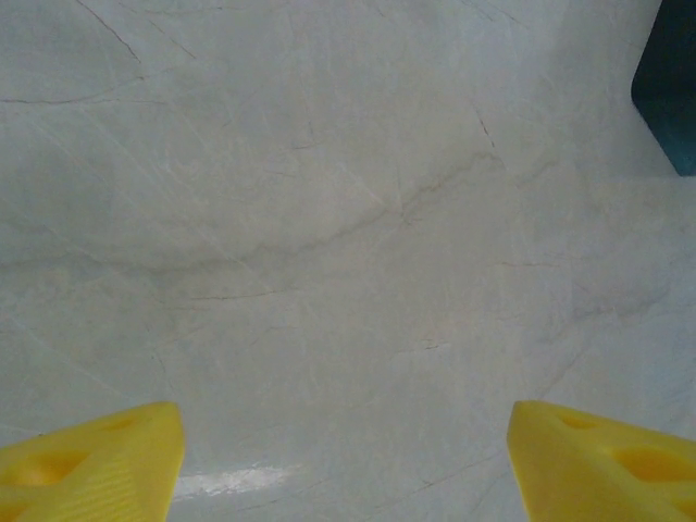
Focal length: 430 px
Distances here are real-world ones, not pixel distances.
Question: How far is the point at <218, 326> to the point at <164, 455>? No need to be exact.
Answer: 7 cm

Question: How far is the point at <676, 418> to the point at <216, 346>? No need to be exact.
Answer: 49 cm

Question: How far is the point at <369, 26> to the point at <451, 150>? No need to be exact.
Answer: 7 cm

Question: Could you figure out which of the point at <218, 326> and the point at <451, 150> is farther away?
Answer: the point at <451, 150>

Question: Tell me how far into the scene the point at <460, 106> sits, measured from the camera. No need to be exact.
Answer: 21 cm

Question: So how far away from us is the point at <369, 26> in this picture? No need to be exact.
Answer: 17 cm

